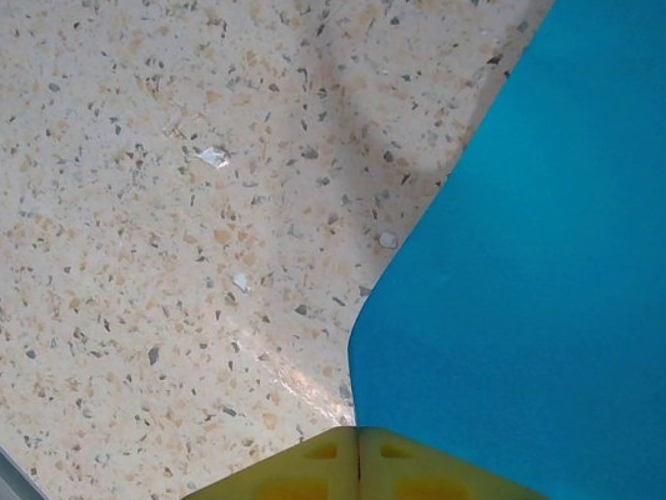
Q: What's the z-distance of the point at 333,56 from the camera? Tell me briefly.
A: 0.125 m, roughly.
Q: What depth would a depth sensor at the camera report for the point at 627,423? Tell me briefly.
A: The camera is 0.095 m from the point at 627,423.
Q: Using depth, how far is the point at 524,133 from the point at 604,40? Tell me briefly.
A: Just about 0.024 m.
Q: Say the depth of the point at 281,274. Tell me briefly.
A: 0.128 m from the camera.
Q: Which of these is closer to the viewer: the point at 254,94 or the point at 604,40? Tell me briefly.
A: The point at 604,40 is closest.
